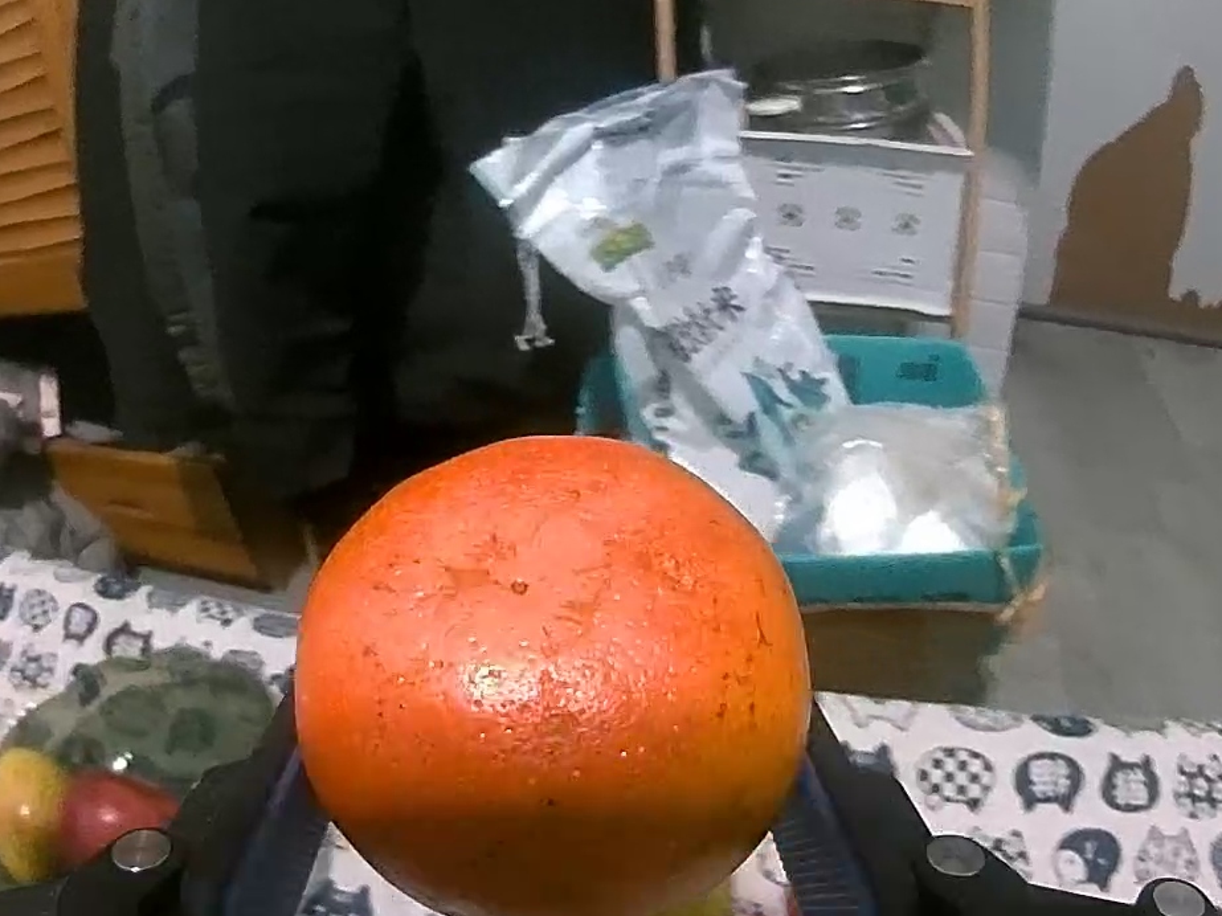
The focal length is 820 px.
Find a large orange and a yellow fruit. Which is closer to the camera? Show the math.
Large orange: pixel (550, 657), depth ≈ 8.2 cm
Yellow fruit: pixel (27, 788), depth ≈ 35.4 cm
Depths: 8.2 < 35.4
Answer: large orange
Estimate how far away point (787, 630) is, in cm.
9.2
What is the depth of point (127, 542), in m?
1.046
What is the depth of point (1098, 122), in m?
1.173
